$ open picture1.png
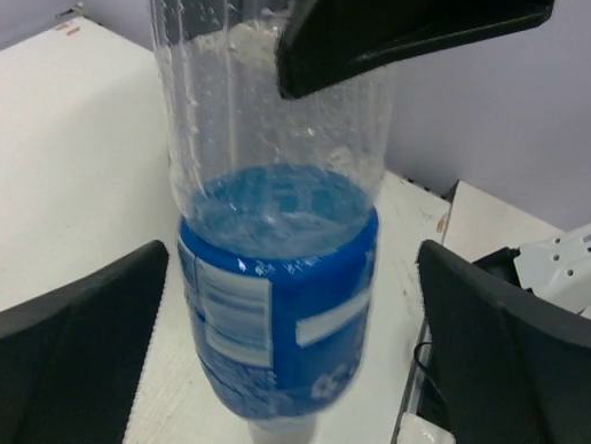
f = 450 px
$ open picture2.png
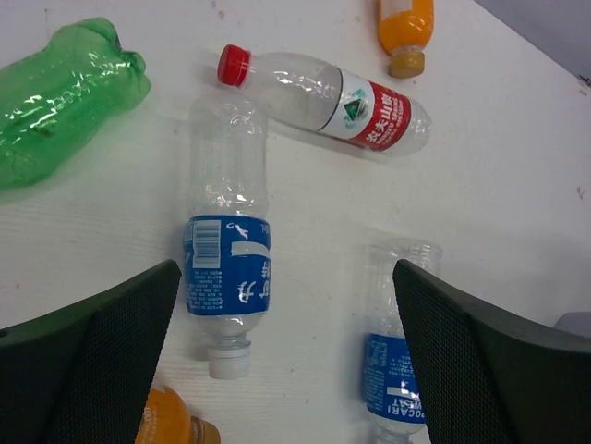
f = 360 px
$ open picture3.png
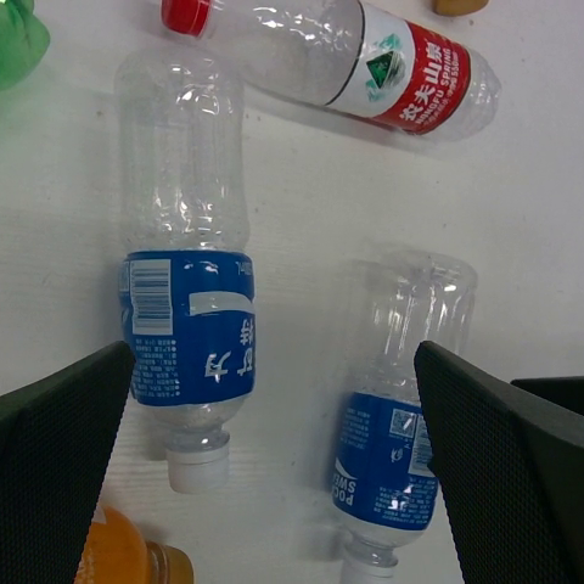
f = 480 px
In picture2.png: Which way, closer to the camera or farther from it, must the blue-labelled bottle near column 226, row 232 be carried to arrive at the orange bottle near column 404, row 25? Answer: farther
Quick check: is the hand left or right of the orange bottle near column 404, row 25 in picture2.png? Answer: left
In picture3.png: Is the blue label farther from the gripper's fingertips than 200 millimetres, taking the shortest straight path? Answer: no
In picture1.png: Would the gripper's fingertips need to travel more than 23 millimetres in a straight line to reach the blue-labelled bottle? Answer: yes
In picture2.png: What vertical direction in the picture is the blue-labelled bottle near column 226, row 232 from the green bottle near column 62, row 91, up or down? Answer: down
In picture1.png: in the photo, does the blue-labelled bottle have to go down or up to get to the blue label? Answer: down
